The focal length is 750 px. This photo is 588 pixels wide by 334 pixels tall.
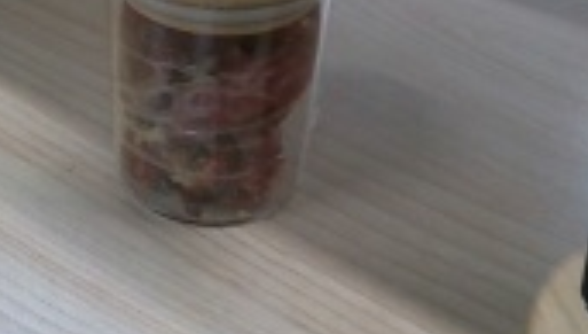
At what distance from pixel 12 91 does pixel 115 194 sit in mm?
70

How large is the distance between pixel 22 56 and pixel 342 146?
0.131m

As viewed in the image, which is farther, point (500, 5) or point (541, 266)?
point (500, 5)

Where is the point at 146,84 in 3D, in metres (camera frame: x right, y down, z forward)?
(-0.041, -0.023, 0.201)

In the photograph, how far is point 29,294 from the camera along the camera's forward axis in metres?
0.204

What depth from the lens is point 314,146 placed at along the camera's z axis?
0.873 feet

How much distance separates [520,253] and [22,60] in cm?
19.5

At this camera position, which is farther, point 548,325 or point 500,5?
point 500,5

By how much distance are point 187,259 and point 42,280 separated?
0.138 ft

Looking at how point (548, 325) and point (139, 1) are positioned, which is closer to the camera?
point (548, 325)

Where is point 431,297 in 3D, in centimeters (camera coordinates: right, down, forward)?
(3.8, 3.7, 22.2)

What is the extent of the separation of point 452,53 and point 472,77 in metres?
0.017

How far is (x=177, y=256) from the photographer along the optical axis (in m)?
0.222

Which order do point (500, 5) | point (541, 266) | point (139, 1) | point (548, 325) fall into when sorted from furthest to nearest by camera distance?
point (500, 5) > point (541, 266) > point (139, 1) > point (548, 325)

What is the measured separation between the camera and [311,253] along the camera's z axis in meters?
0.229

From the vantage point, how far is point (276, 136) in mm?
219

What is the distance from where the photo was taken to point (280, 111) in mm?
214

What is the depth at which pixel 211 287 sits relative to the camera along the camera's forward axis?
0.215 m

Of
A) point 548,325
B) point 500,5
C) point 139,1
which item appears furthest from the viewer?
point 500,5

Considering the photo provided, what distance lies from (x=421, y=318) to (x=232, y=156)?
69 mm

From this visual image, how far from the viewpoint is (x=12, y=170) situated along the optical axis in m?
0.240

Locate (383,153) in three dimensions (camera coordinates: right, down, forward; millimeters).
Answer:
(30, -5, 267)

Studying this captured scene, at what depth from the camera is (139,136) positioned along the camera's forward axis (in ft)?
0.712
